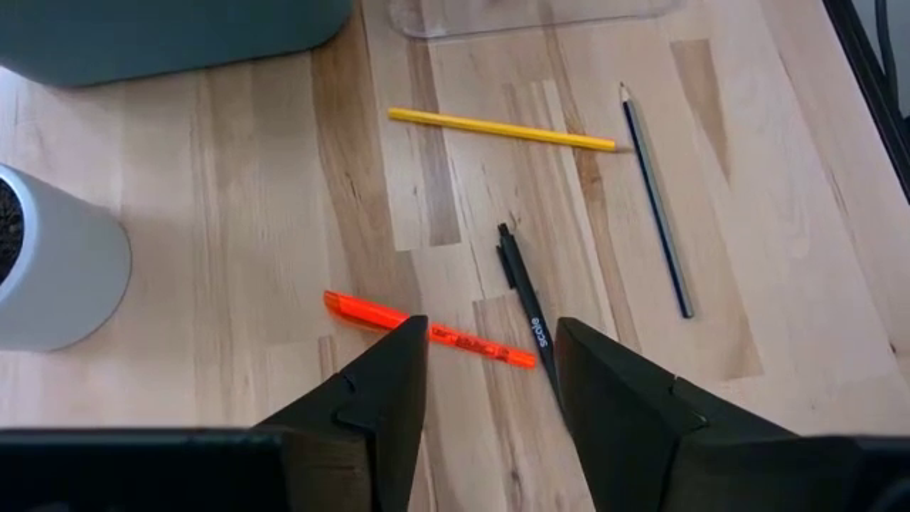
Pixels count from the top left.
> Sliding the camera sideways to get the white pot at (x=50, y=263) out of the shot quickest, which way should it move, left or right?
right
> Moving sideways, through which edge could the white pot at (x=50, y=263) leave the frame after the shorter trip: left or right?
left
